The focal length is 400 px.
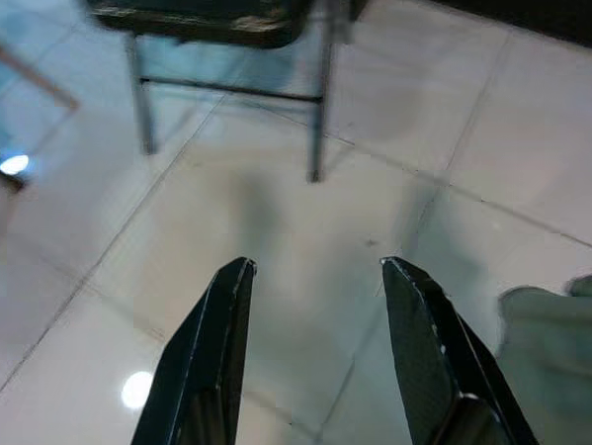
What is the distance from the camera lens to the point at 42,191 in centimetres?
88.8

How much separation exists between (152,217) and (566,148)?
35.79 inches

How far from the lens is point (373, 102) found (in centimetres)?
94.2

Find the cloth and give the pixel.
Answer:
(558, 337)

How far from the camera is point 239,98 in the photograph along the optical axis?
96.1 centimetres

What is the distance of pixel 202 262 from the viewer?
822mm

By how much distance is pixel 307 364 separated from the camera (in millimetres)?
759

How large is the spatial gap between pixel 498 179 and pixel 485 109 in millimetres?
178

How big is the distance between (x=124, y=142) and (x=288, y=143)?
379 millimetres

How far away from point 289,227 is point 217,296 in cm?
75.4

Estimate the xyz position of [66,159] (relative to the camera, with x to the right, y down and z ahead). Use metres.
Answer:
(-0.525, -0.144, 0.914)

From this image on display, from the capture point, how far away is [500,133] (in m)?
0.898

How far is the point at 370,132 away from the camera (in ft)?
2.998

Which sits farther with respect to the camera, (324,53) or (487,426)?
(324,53)

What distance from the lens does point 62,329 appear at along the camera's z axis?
786 mm

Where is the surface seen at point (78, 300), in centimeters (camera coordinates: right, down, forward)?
(-43.6, 15.5, 80.5)

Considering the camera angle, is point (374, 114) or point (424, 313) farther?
point (374, 114)
